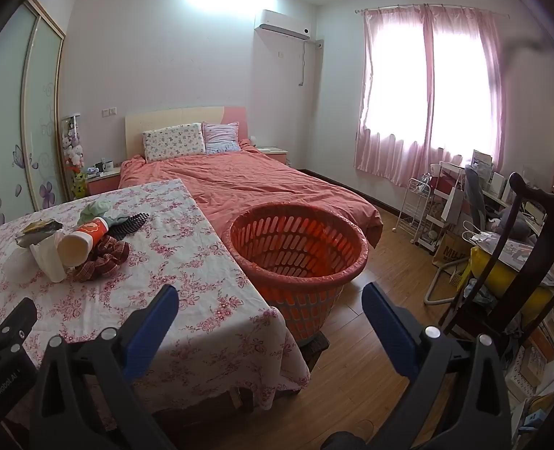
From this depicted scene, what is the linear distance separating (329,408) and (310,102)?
142.60 inches

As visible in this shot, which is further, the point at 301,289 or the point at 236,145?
the point at 236,145

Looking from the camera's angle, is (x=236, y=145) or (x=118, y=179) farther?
(x=236, y=145)

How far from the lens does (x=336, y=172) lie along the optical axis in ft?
9.978

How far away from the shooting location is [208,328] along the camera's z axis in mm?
211

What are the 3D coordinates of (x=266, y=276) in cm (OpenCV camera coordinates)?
(-1.5, 7.4, 31.0)

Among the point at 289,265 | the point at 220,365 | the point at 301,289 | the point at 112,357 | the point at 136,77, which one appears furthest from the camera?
the point at 136,77

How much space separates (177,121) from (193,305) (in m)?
2.509

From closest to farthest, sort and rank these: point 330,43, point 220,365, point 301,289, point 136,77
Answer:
point 220,365
point 301,289
point 136,77
point 330,43

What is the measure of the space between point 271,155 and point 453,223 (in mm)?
2162

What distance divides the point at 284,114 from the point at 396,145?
5.429 ft

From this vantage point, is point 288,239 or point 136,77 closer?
point 288,239

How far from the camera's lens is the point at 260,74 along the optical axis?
8.203ft

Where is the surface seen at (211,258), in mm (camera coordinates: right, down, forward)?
(-98, 49, 321)

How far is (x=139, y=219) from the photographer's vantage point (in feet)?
1.294

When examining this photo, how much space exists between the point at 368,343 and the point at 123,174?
2271 mm

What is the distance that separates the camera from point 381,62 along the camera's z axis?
1.915m

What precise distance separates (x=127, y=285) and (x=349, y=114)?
120.74 inches

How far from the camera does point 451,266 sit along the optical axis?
4.583ft

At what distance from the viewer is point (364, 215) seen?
1248 mm

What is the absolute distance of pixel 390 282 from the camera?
4.460ft

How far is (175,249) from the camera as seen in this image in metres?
0.331

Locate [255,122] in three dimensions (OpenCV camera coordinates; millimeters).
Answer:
(-288, -1397, 2790)
